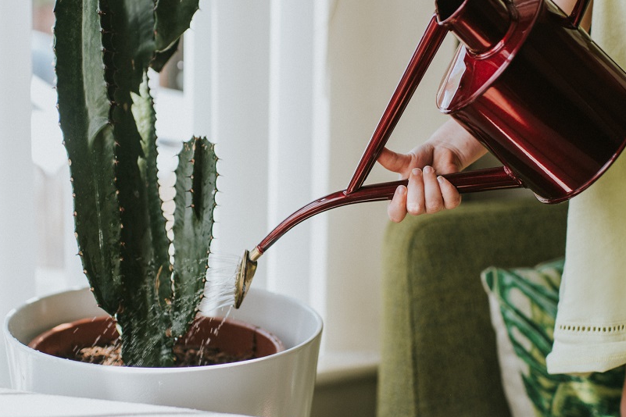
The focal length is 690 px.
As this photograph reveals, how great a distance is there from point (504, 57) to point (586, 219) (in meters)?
0.37

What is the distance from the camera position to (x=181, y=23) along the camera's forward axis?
0.65 meters

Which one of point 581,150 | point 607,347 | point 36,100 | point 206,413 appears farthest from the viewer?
point 36,100

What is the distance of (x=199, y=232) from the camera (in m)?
0.66

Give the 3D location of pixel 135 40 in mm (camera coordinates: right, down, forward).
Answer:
(-169, -160, 644)

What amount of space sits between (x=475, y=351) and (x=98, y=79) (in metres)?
0.89

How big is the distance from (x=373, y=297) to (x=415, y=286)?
0.95 feet

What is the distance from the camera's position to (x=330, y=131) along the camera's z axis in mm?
1357

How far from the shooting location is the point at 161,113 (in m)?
1.33

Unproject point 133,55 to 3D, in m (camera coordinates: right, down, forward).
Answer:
(-0.17, -0.15, 0.64)

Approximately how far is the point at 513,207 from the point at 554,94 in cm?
81

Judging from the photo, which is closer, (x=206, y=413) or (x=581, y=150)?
(x=206, y=413)

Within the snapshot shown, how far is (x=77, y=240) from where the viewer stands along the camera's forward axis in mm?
615

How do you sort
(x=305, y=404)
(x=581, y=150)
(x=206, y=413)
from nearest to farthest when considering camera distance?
(x=206, y=413) < (x=581, y=150) < (x=305, y=404)

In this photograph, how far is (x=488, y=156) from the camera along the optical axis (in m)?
1.67

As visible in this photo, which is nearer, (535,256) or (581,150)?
(581,150)

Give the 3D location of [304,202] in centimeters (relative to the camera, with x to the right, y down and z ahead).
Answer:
(-2, -1, 132)

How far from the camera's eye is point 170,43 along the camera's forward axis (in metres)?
0.66

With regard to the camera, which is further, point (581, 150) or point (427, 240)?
point (427, 240)

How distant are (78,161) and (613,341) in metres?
0.61

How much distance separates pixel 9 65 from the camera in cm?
96

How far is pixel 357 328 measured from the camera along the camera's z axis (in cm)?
147

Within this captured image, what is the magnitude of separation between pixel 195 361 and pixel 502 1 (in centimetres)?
45
